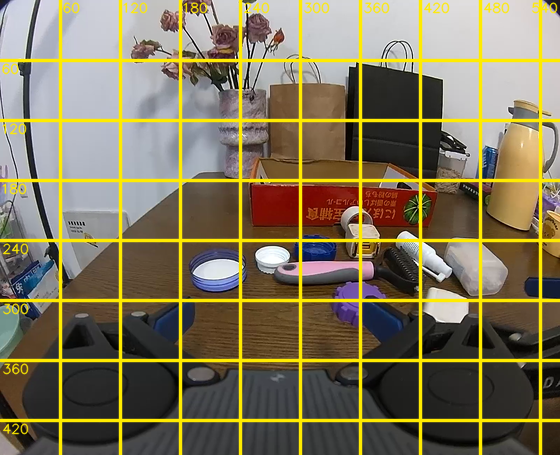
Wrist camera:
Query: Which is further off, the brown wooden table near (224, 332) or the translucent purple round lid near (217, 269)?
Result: the translucent purple round lid
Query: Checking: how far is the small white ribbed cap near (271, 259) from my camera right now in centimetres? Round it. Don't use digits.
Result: thirty-one centimetres
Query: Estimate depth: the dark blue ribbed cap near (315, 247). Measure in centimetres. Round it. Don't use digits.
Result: thirty-four centimetres
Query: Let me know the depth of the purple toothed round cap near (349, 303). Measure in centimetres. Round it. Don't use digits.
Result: twenty-four centimetres
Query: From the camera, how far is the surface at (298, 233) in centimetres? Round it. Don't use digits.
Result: forty centimetres
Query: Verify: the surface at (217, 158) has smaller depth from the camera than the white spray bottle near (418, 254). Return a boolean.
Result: false
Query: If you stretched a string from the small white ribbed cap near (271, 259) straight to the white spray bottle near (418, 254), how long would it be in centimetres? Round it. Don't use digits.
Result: twenty centimetres
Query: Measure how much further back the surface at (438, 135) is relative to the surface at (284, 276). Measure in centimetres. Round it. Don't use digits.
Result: thirty centimetres
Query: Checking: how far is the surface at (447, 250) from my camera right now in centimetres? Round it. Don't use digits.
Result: thirty-one centimetres
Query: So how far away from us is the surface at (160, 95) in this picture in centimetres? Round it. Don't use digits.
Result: seventy centimetres
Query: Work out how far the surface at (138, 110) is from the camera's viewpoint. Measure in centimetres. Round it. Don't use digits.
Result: seventy-two centimetres
